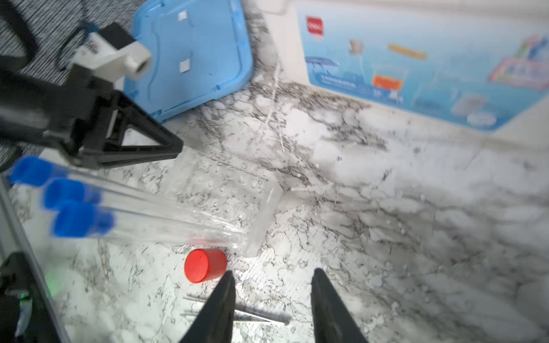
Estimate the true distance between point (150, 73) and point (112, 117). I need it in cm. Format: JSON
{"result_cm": 23.9}
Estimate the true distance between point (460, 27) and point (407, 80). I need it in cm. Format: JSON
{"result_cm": 5.4}
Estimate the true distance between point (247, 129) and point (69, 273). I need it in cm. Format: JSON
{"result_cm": 31.4}
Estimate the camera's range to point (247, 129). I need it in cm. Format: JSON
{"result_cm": 27.8}
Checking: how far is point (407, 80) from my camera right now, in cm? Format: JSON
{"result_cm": 17.7}
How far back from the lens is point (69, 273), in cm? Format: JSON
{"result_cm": 27.9}
